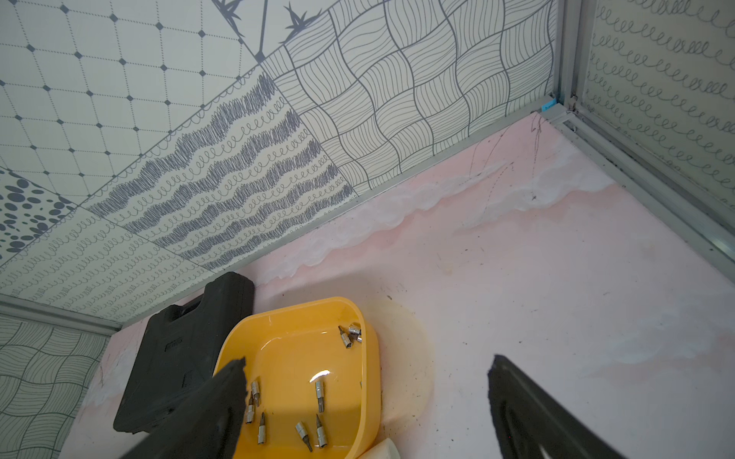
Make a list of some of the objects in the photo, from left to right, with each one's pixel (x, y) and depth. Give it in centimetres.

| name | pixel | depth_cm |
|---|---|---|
| black plastic case | [179, 350] | 42.9 |
| yellow plastic tray | [285, 349] | 40.2 |

